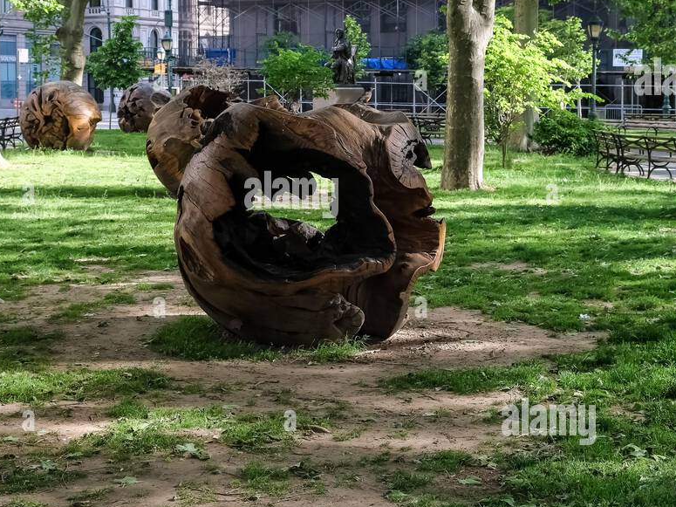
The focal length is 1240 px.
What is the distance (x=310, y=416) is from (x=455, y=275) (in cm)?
527

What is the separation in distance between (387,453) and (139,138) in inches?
1187

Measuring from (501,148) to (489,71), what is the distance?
261 cm

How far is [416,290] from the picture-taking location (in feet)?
37.8

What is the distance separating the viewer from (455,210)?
17.6m

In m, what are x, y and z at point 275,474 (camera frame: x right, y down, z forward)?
(-0.31, 1.09, 6.17)

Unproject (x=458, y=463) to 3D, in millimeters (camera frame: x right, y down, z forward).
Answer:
(610, 1066, 6360)

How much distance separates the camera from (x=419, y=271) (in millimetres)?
9196

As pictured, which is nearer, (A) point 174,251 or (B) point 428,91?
(A) point 174,251

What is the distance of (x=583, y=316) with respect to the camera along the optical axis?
33.0 feet

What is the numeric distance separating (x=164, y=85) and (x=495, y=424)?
169 feet

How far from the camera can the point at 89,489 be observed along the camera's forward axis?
5.95 m

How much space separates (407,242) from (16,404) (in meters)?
3.27

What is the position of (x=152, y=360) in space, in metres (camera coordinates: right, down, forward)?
(-1.29, 0.75, 8.64)

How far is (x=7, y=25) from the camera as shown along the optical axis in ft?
221

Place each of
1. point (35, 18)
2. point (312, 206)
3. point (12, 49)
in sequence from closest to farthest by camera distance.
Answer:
point (312, 206) < point (35, 18) < point (12, 49)

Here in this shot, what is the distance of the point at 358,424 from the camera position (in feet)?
23.2

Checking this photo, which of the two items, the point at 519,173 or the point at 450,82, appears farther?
the point at 519,173

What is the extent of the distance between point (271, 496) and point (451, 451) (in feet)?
3.72

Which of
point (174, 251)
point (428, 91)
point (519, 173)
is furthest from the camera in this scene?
point (428, 91)

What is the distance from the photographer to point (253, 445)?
21.9 ft

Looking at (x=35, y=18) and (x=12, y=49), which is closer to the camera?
(x=35, y=18)

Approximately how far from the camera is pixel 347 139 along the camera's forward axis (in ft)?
29.6
